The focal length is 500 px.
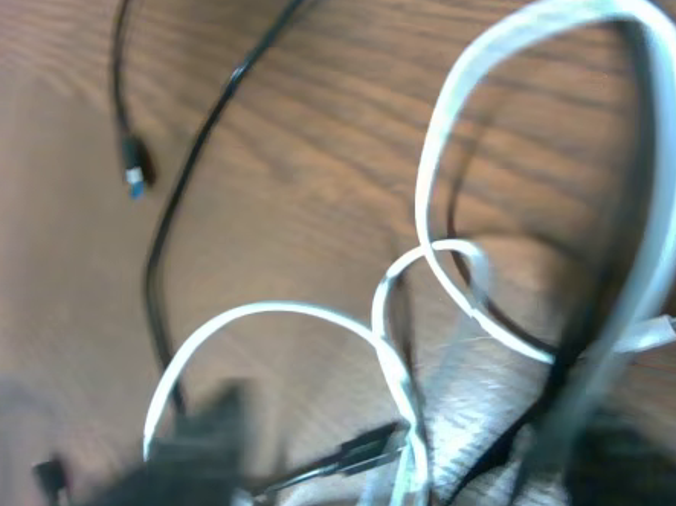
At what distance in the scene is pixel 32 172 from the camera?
39.1 cm

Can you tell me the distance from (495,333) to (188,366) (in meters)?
0.156

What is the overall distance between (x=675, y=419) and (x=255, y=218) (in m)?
0.181

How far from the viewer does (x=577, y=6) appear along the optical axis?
15.8cm

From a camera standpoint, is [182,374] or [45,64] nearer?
[182,374]

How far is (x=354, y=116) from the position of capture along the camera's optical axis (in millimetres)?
209

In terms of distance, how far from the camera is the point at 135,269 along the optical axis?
0.949ft

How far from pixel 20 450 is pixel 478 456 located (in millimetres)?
309

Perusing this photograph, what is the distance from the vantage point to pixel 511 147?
0.539 feet

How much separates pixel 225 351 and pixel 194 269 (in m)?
0.048

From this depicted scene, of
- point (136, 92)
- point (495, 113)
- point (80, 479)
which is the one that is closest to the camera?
point (495, 113)

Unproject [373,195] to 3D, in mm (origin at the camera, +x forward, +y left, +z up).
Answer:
(197, -14, 23)

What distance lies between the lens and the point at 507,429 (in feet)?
0.497

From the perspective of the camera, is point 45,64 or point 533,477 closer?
point 533,477

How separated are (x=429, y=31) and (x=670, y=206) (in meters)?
0.113

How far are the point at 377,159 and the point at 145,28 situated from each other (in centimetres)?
21.6

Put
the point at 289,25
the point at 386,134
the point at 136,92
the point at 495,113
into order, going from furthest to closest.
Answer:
the point at 136,92
the point at 289,25
the point at 386,134
the point at 495,113

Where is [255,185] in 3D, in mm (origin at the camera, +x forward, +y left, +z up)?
(240, 38, 32)

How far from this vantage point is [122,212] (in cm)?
30.7

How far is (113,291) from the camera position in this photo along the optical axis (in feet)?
0.979

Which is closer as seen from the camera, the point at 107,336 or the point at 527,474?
the point at 527,474

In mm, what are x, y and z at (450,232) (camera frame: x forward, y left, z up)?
(174, -41, 7)

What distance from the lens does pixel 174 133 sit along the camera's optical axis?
11.31 inches
